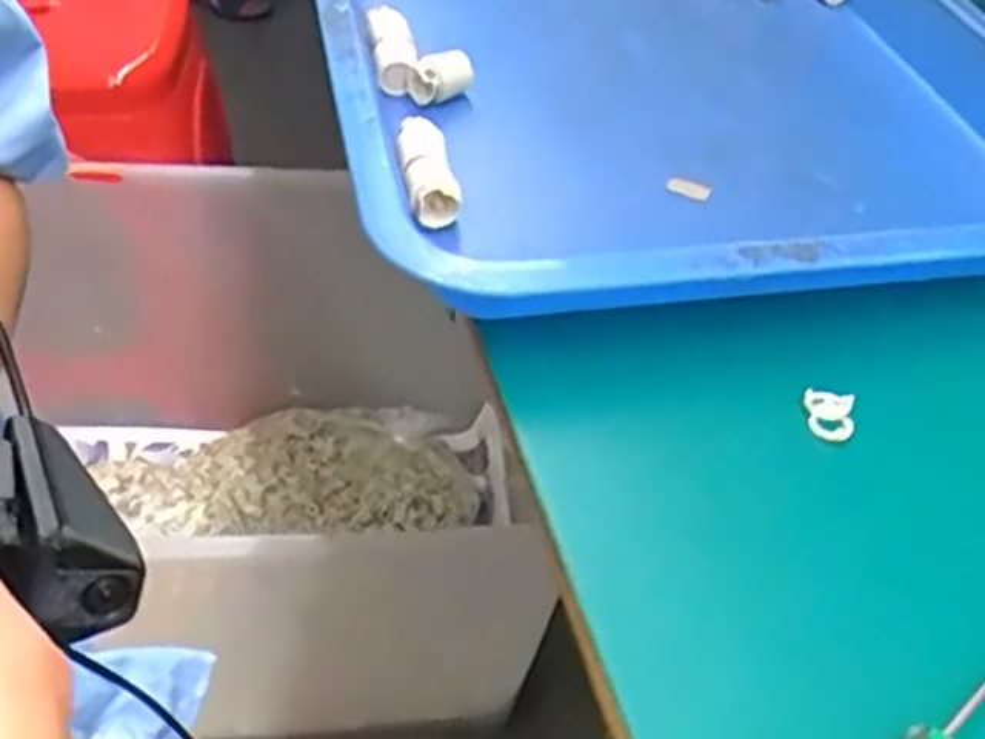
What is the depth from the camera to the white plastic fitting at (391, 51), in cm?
50.0
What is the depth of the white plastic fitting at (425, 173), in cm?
42.6
